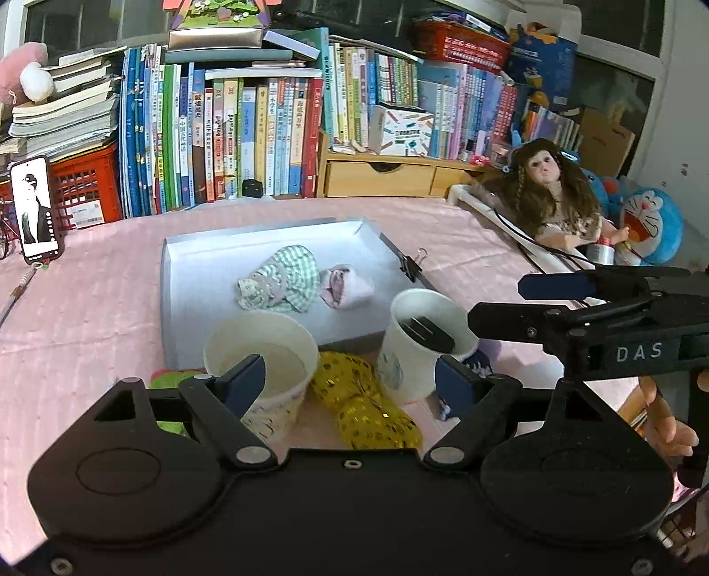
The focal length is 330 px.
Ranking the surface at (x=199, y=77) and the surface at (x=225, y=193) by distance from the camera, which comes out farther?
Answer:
surface at (x=225, y=193)
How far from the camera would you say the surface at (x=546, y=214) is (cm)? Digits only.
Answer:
51.9
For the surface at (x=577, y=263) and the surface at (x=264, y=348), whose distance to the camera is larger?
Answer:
surface at (x=577, y=263)
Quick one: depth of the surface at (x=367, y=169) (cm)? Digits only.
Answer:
61.0
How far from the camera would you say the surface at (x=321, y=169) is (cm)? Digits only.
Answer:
58.9
